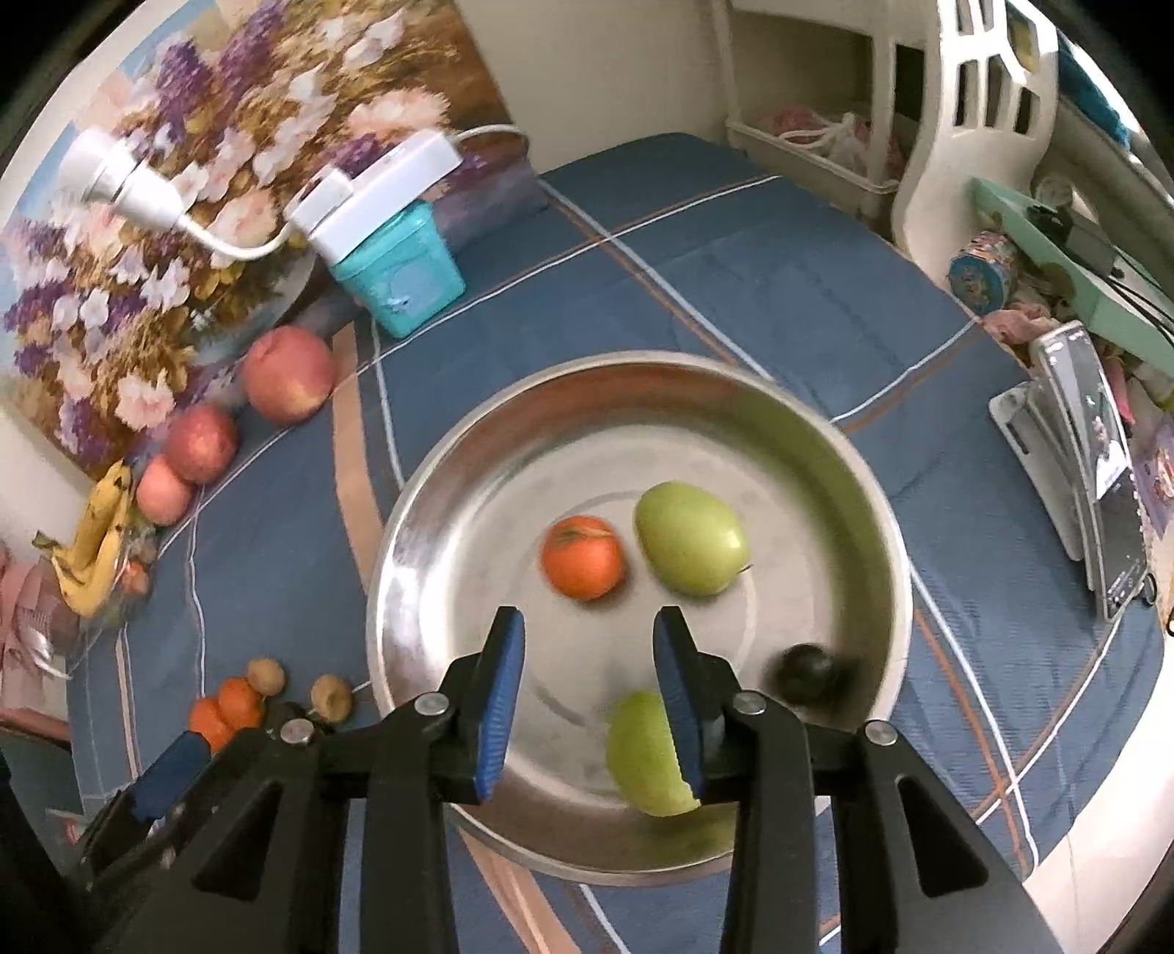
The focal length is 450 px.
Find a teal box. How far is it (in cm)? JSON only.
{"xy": [401, 273], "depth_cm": 25.8}
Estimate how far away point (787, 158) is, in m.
0.319
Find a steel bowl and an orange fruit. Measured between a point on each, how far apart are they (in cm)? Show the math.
Steel bowl: pixel (580, 435), depth: about 22.1 cm
Orange fruit: pixel (580, 548), depth: about 17.5 cm
Offset in the image plane: about 5.1 cm
Depth offset = 22.1 - 17.5 = 4.6 cm
Distance = sqrt(offset in the image plane^2 + depth offset^2) = sqrt(5.1^2 + 4.6^2) = 6.9 cm
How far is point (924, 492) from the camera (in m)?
0.174
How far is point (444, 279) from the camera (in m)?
0.284
